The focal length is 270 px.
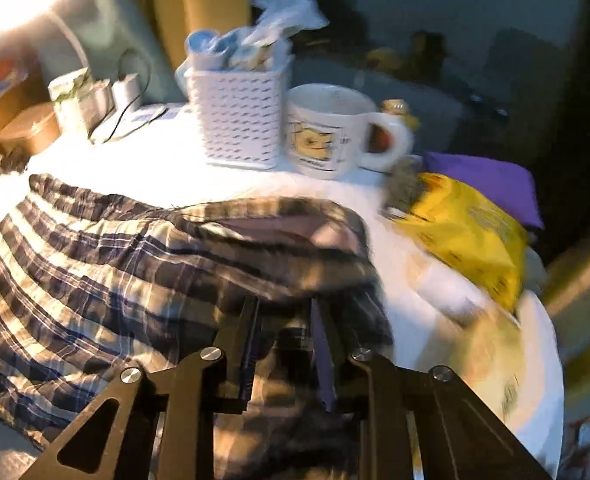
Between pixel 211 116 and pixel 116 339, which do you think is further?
pixel 211 116

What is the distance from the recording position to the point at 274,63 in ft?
0.688

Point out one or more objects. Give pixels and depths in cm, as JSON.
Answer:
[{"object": "pants", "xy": [114, 270], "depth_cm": 16.4}, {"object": "yellow bag", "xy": [470, 226], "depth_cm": 18.0}]

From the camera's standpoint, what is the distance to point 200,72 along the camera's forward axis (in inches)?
8.21

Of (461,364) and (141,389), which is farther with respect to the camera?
(461,364)

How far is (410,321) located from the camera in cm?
19.2

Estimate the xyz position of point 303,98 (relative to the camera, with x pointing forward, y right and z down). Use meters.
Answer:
(0.266, 0.010, -0.156)

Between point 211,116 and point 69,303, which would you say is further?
point 211,116

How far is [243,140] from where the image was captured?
270 mm

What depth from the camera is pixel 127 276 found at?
6.27 inches

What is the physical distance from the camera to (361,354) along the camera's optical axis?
0.077 m

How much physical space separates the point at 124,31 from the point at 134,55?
1.81 inches

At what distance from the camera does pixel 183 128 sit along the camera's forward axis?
1.056 ft

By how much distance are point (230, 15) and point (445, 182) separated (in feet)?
0.975

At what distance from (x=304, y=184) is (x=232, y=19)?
22.3 cm

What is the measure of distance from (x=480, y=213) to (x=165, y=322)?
246 millimetres

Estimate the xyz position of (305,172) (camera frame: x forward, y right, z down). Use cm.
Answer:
(29.2, 1.2, -7.5)

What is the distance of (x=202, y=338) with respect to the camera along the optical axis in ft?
0.463
